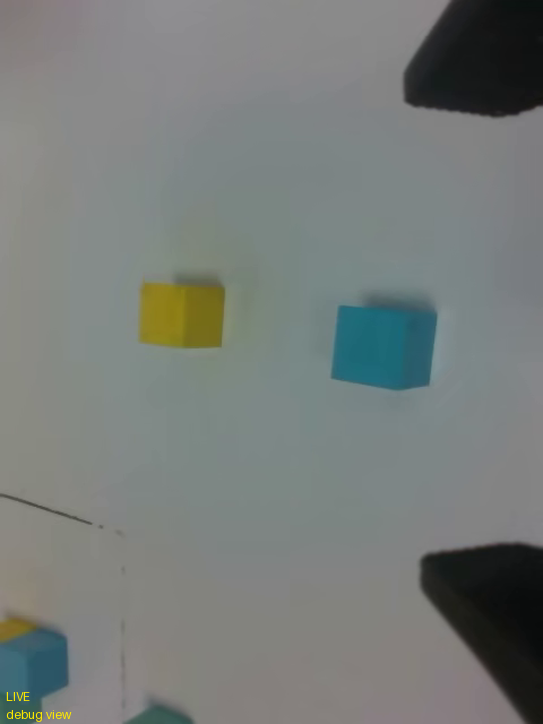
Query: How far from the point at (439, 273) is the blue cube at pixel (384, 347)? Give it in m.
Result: 0.056 m
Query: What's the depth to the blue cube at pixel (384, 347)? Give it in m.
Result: 0.341 m
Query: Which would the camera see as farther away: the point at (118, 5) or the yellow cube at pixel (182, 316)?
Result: the point at (118, 5)
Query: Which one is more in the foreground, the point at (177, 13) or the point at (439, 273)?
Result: the point at (439, 273)
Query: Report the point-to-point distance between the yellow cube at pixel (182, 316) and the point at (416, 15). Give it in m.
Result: 0.214 m
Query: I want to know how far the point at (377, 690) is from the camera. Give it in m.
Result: 0.390 m
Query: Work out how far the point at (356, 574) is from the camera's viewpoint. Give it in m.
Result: 0.397 m
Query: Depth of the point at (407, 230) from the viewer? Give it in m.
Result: 0.372 m
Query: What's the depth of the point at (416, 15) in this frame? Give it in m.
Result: 0.366 m
